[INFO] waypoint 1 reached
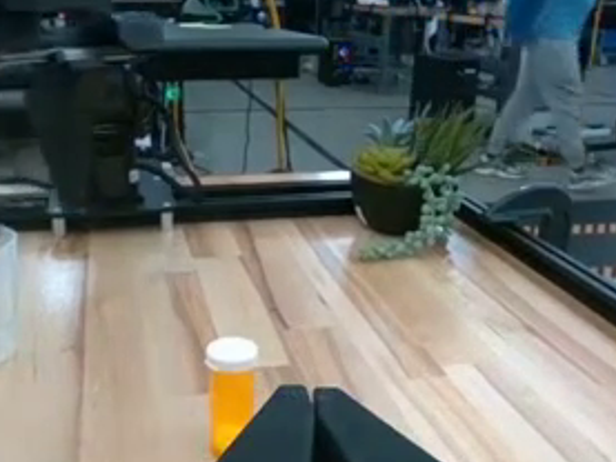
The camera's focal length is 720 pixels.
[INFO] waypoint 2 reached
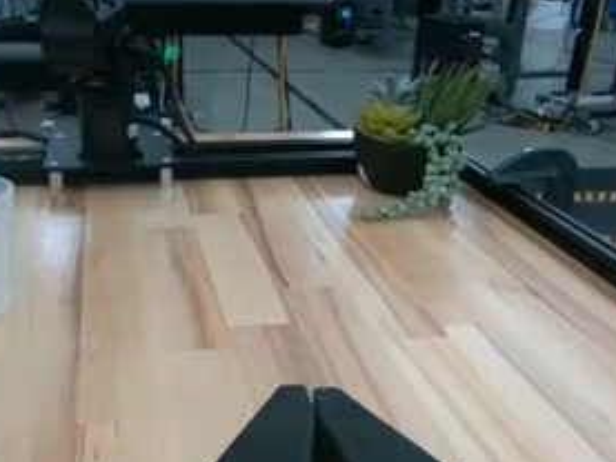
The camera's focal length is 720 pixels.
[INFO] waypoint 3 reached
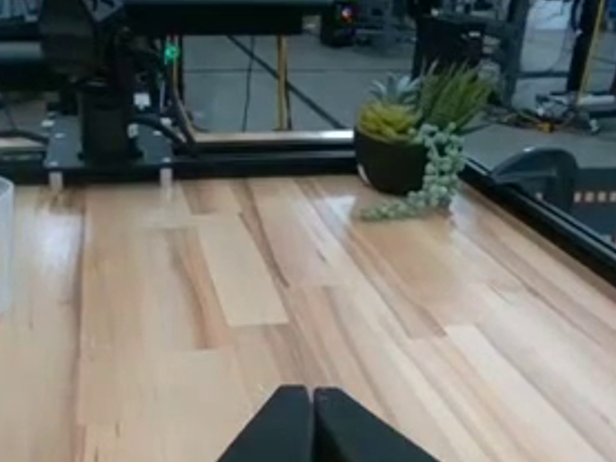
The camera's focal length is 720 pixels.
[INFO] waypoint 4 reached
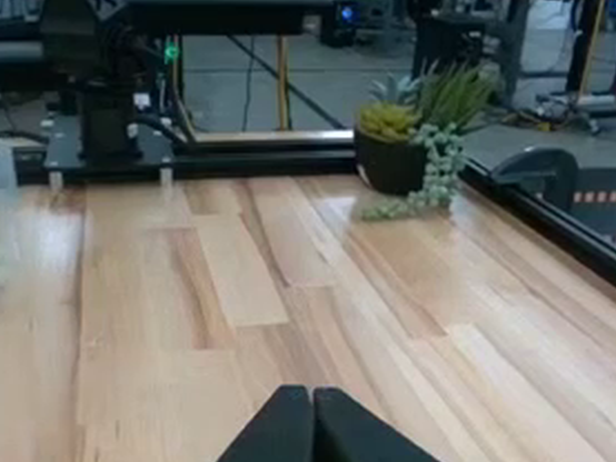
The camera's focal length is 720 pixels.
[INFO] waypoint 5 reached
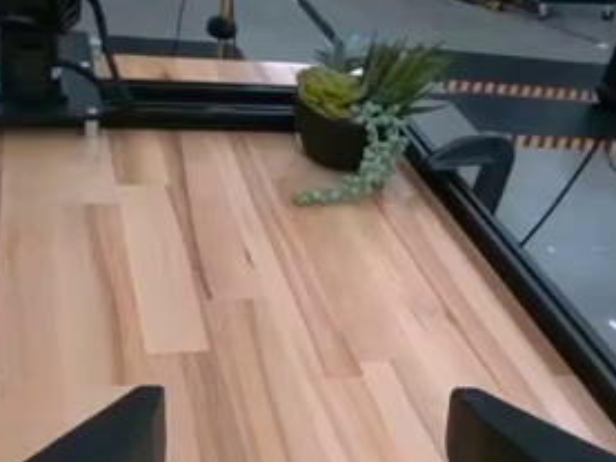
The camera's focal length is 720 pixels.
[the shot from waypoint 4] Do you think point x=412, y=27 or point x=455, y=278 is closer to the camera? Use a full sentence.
Between point x=412, y=27 and point x=455, y=278, the one more in the foreground is point x=455, y=278.

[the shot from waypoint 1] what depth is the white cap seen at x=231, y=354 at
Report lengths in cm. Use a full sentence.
The white cap seen at x=231, y=354 sits 35.8 cm from the camera.

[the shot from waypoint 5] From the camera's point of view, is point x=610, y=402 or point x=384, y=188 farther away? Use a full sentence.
Of point x=384, y=188 and point x=610, y=402, the more remote from the camera is point x=384, y=188.

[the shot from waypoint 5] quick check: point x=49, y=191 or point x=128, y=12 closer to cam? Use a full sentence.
Comparing point x=49, y=191 with point x=128, y=12, the nearer to the camera is point x=49, y=191.

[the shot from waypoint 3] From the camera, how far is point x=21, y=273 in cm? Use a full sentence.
The camera's distance to point x=21, y=273 comes out to 51.0 cm.

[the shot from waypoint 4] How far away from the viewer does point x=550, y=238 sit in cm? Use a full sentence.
Point x=550, y=238 sits 63.2 cm from the camera.

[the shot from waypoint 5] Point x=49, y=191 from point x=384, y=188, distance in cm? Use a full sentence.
A string stretched from point x=49, y=191 to point x=384, y=188 would measure 30.1 cm.

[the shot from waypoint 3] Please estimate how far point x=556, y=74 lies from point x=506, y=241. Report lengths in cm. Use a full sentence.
distance from point x=556, y=74 to point x=506, y=241 is roughly 484.0 cm

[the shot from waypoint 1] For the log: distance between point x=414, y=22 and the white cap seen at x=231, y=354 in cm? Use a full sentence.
The distance from point x=414, y=22 to the white cap seen at x=231, y=354 is 508.5 cm.

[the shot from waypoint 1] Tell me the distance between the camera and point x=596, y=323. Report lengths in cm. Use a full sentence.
The camera depth at point x=596, y=323 is 55.1 cm.

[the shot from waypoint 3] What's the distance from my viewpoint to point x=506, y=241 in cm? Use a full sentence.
The distance between the lens and point x=506, y=241 is 62.7 cm.

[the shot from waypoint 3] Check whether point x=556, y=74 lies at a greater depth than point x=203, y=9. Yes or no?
yes

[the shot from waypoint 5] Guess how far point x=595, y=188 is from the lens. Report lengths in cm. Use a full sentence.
The camera's distance to point x=595, y=188 comes out to 280.6 cm.

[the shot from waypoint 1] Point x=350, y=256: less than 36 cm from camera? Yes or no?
no

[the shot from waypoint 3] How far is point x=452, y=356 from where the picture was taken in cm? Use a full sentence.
The camera's distance to point x=452, y=356 comes out to 44.0 cm.

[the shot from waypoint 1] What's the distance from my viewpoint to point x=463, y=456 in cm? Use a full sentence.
The camera is separated from point x=463, y=456 by 38.5 cm.

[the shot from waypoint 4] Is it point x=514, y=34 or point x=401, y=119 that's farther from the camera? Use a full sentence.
Between point x=401, y=119 and point x=514, y=34, the one that lies farther from the camera is point x=514, y=34.

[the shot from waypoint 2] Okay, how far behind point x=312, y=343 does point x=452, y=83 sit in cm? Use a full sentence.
Measured from the camera, point x=452, y=83 sits behind point x=312, y=343 by 25.3 cm.

